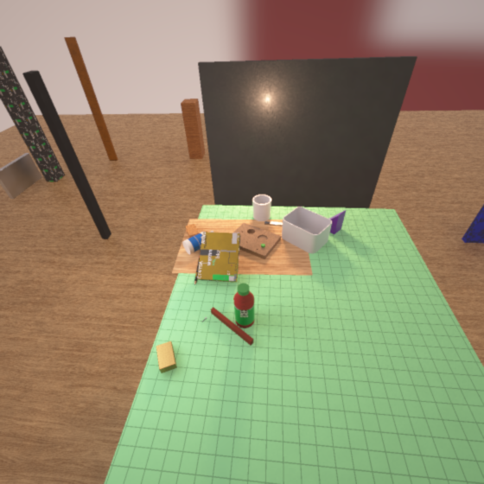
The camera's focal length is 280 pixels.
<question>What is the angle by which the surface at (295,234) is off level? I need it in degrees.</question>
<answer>90°</answer>
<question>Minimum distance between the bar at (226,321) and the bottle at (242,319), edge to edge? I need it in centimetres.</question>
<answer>1.0 cm</answer>
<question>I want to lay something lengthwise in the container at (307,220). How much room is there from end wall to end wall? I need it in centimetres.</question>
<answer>14.2 cm</answer>
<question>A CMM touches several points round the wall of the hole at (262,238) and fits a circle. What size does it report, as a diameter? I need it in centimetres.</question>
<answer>3.7 cm</answer>
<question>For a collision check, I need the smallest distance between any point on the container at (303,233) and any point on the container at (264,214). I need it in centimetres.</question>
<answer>10.1 cm</answer>
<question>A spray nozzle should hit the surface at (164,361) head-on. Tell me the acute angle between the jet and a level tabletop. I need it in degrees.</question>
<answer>89°</answer>
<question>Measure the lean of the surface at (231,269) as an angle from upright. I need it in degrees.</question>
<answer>56°</answer>
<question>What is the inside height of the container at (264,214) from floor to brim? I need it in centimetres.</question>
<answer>7.8 cm</answer>
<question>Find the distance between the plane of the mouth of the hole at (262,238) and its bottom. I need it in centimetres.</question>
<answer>0.6 cm</answer>
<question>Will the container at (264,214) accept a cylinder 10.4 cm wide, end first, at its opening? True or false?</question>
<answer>false</answer>
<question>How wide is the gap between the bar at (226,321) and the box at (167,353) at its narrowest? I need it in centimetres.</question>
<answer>13.4 cm</answer>
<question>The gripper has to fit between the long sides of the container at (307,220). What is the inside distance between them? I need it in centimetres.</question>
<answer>10.7 cm</answer>
